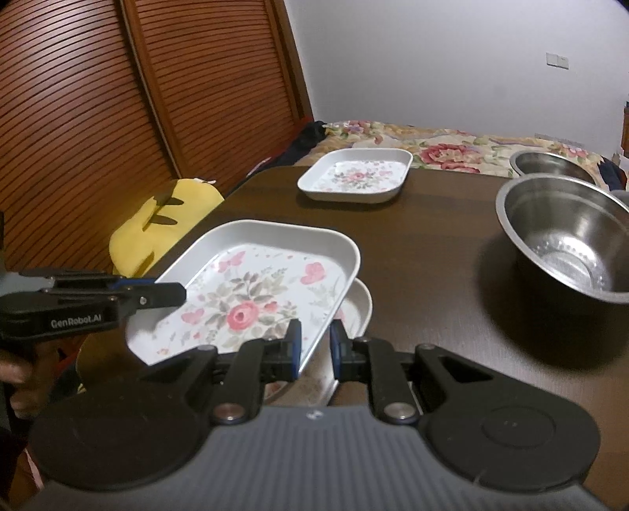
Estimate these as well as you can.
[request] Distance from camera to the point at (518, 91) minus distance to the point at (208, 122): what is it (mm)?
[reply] 466 millimeters
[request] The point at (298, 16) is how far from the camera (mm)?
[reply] 1701 millimeters
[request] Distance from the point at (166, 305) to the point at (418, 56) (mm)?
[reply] 2161 millimeters
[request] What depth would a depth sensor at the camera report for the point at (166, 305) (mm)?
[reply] 185 millimeters
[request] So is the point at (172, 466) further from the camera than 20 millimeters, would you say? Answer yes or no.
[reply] yes
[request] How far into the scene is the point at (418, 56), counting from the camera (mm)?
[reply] 1577 millimeters
